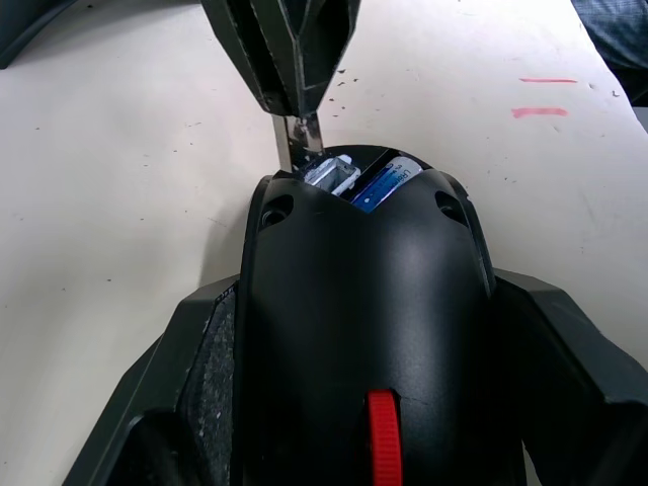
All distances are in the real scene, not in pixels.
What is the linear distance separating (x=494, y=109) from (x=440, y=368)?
11.4 centimetres

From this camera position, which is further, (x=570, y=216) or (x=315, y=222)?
(x=570, y=216)

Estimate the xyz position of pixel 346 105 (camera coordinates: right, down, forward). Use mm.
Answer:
(10, -52, 149)

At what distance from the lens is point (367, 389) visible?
71 mm

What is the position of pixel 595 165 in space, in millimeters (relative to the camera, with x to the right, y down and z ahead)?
(93, -27, 133)

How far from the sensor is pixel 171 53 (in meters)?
0.166

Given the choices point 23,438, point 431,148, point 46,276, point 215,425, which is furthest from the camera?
point 431,148

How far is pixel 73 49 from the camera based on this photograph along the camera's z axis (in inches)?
6.56

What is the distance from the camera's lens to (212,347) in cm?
6.8

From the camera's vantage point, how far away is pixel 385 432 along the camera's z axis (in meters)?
0.063

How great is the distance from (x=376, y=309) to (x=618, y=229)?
9.0 cm

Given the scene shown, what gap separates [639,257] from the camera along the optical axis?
113 millimetres

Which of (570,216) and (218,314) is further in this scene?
(570,216)

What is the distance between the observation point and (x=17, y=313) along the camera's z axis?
0.337 feet

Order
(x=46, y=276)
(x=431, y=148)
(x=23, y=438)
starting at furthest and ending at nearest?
(x=431, y=148) > (x=46, y=276) > (x=23, y=438)

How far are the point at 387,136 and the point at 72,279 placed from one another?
0.108 metres

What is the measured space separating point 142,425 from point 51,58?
0.173 meters

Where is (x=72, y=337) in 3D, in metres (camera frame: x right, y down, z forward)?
(-0.062, 0.023, 0.099)

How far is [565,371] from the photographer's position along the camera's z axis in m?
0.061

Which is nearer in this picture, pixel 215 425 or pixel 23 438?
pixel 215 425

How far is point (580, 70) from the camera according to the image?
16.2cm

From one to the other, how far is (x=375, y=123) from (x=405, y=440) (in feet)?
0.358

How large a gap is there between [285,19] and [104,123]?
106 mm
